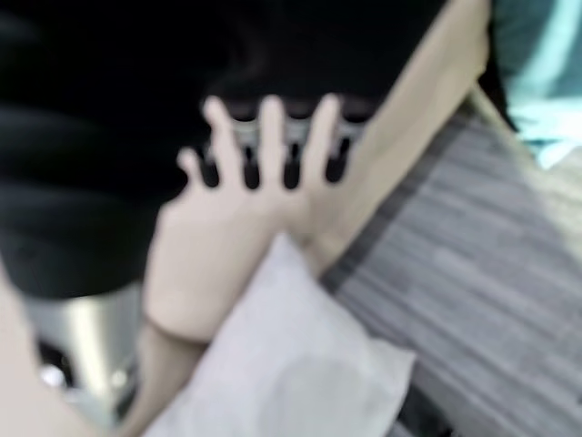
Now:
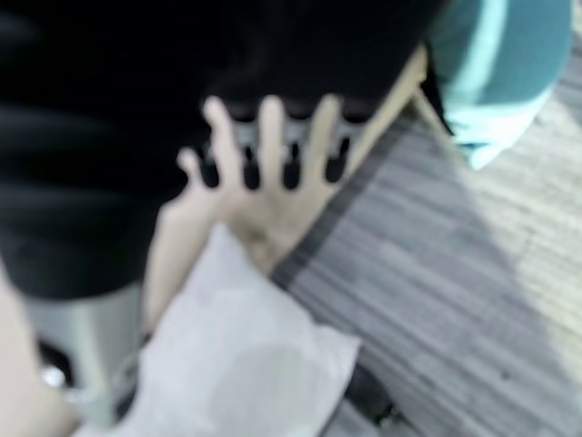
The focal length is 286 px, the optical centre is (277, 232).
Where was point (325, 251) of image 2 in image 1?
[373, 258]
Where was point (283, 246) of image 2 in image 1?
[330, 253]
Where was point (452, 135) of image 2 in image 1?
[516, 131]
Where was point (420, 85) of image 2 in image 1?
[478, 78]
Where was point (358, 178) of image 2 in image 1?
[410, 180]
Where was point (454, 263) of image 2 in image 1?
[522, 273]
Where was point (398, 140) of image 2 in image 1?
[454, 138]
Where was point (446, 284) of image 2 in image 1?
[513, 296]
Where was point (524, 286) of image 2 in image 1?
out of view
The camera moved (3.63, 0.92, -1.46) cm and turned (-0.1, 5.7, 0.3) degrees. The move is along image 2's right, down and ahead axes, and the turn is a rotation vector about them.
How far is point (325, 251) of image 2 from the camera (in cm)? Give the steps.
Same point in image 1: (373, 258)
Lens distortion: small
With the camera's turn undone = (373, 258) rotated by (0.1, -5.7, -0.3) degrees = (342, 256)
Disparity in x = 342 - 325 = 17 px
Pixels from centre = 342 - 277 = 65 px
Depth = (focal length * move right - pixels from centre * move ahead) / disparity = (286 * 3.63 - 65 * (-1.46)) / 17 = (1038.18 - (-94.9)) / 17 = 1133.08 / 17 = 66.7 cm
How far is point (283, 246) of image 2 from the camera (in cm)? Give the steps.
Same point in image 1: (330, 253)
Lens distortion: small
With the camera's turn undone = (330, 253) rotated by (0.1, -5.7, -0.3) degrees = (301, 252)
Disparity in x = 301 - 283 = 18 px
Pixels from centre = 301 - 277 = 24 px
Depth = (focal length * move right - pixels from centre * move ahead) / disparity = (286 * 3.63 - 24 * (-1.46)) / 18 = (1038.18 - (-35.04)) / 18 = 1073.22 / 18 = 59.6 cm
